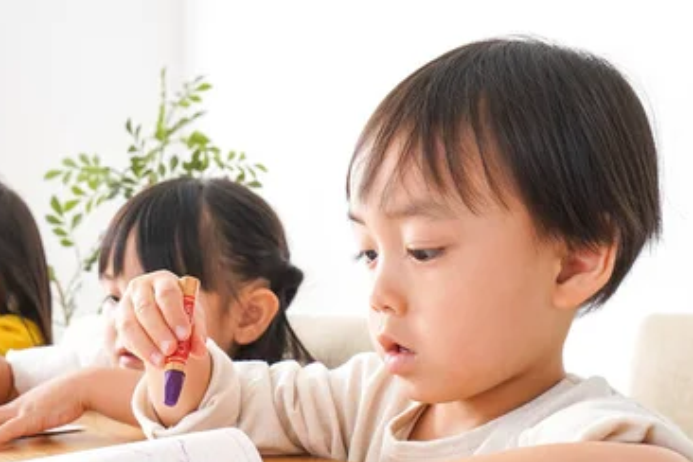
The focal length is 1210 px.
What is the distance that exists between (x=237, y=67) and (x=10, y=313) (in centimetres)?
163

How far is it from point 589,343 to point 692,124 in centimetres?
50

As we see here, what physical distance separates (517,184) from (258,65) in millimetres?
2727

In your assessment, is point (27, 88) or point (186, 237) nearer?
point (186, 237)

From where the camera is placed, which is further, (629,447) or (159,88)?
(159,88)

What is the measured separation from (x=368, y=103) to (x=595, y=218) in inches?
87.0

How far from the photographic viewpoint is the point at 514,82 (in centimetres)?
91

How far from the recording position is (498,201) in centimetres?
87

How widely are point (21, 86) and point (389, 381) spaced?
2.70 meters

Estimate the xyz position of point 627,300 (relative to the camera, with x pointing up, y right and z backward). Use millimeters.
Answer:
(-138, 559, -2427)

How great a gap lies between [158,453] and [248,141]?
8.88ft

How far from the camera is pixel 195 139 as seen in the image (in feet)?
8.57

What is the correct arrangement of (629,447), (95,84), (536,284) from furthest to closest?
(95,84), (536,284), (629,447)

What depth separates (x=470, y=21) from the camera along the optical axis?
2.78 meters

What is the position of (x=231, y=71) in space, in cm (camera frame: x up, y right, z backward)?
(48, -35, -366)

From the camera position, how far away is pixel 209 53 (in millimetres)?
3781

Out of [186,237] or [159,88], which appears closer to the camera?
[186,237]

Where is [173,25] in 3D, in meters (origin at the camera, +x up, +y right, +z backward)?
(0.66, -0.56, -3.90)

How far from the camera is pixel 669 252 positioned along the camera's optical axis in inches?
92.2

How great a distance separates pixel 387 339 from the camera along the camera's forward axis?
885 millimetres

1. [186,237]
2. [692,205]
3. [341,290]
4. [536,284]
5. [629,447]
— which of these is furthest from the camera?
[341,290]

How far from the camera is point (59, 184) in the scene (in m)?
3.57

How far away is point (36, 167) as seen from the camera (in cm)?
358
